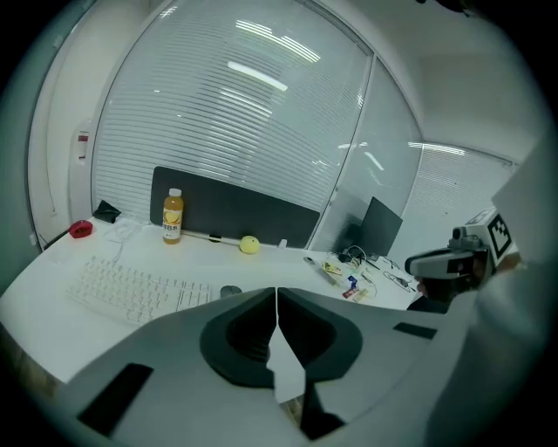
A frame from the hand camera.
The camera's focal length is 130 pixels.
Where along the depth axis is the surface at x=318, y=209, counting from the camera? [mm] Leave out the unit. 707
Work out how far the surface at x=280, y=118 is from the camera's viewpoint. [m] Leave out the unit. 0.455
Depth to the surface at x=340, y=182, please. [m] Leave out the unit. 0.683
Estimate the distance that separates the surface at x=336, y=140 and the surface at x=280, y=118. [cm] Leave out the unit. 32.5
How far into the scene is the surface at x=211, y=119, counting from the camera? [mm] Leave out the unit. 369
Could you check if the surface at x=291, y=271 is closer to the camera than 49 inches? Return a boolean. True
